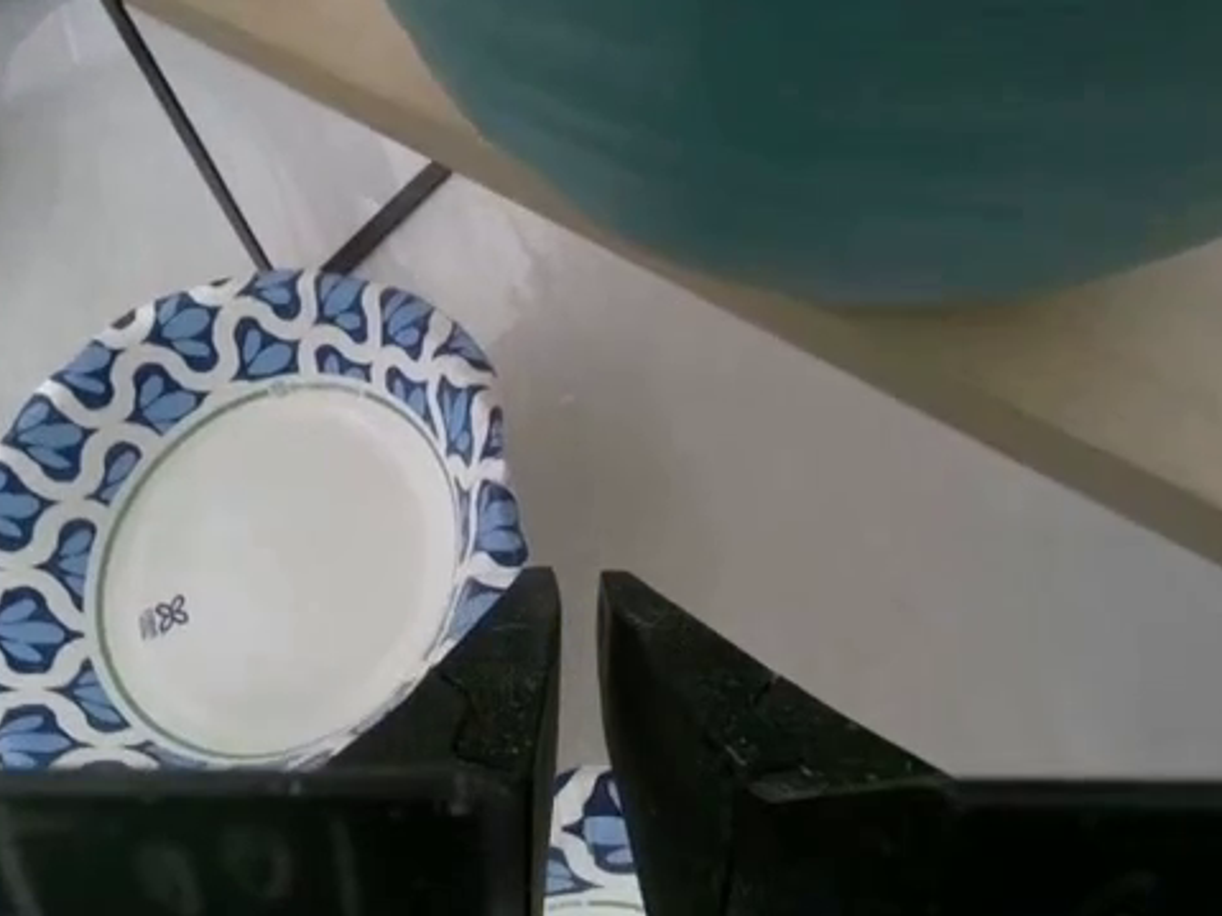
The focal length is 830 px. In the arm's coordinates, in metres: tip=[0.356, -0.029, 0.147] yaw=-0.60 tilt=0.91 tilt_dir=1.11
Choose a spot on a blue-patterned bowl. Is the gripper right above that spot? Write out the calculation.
Blue-patterned bowl: at (233, 544)
Where the gripper would land: (635, 794)
Gap right in the image ≈ -0.132 m
Gap up in the image ≈ 0.083 m
Image right, in the arm's axes = (cos(yaw), sin(yaw)) = (cos(-0.60), sin(-0.60)) = (0.825, -0.565)
Image up, in the arm's axes = (-sin(yaw), cos(yaw)) = (0.565, 0.825)
Move = gap right × image right + gap up × image up = -0.132 × (0.825, -0.565) + 0.083 × (0.565, 0.825) = (-0.062, 0.143) m
New position = tip + move = (0.356, -0.029) + (-0.062, 0.143) = (0.294, 0.114) m
Distance to move = √((-0.062)² + 0.143²) = 0.156 m
Lined up (within 0.02 m)? 0.156 ≥ 0.02, so no
